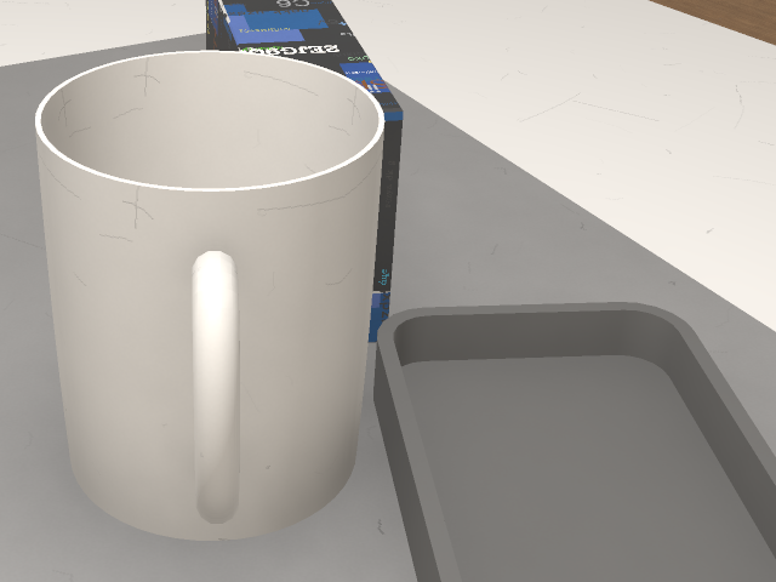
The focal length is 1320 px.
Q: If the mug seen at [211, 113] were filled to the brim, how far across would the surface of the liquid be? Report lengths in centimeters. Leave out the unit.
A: 8.0
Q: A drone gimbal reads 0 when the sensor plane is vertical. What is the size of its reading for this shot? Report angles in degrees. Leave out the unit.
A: 31
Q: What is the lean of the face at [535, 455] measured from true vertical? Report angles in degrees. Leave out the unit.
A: 90
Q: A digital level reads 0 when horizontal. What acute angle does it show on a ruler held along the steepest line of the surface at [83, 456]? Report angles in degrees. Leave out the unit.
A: 88
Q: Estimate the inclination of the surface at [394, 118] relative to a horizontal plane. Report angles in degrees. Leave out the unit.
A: 89
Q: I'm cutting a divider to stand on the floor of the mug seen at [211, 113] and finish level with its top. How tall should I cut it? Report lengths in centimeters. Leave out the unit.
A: 9.4
